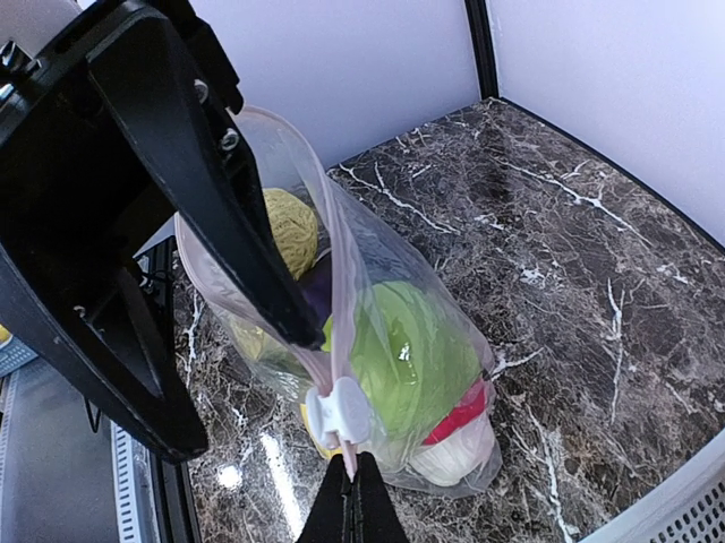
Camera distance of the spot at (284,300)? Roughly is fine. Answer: About 0.07 meters from the camera.
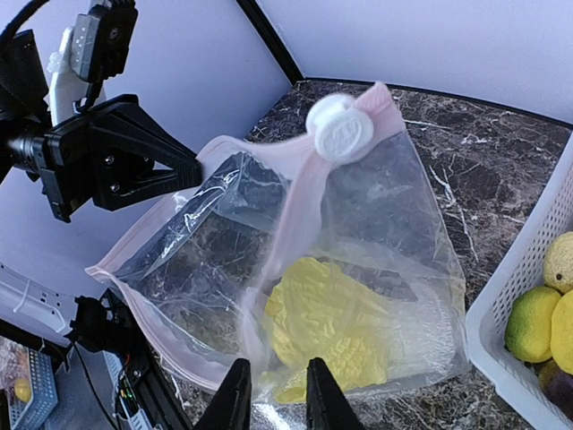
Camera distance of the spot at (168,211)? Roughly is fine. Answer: About 0.20 meters from the camera.
